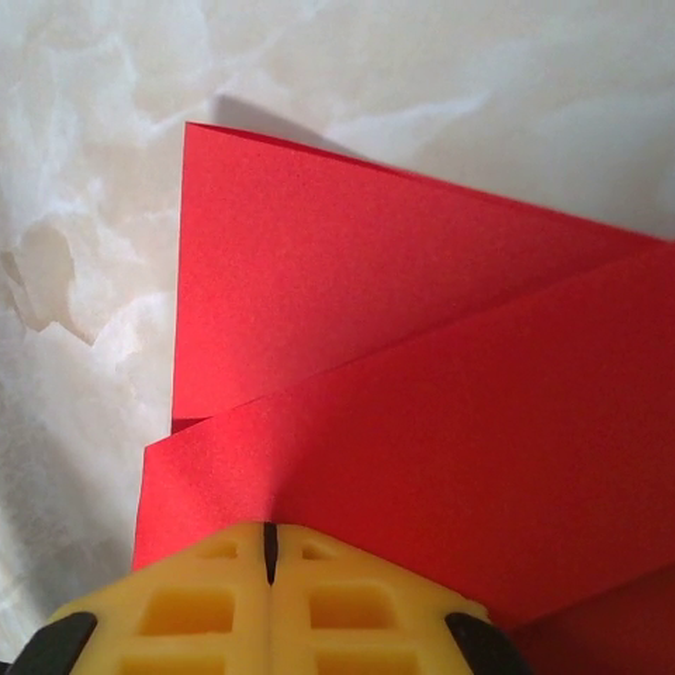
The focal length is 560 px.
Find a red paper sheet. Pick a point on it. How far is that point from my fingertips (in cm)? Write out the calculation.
Where the fingertips would meet: pixel (275, 552), depth ≈ 9.3 cm
Red paper sheet: pixel (522, 453), depth ≈ 6.0 cm
Forward = object depth − fingertip depth = 6.0 − 9.3 = -3.3 cm
Right of the fingertips ≈ 2.7 cm
Down from the fingertips ≈ -2.3 cm
Straight-line distance = √(forward² + right² + down²) = √((-3.3)² + 2.7² + (-2.3)²) = 4.8 cm
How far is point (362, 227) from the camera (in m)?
0.067
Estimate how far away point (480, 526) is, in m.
0.065
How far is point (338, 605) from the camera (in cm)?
7.1
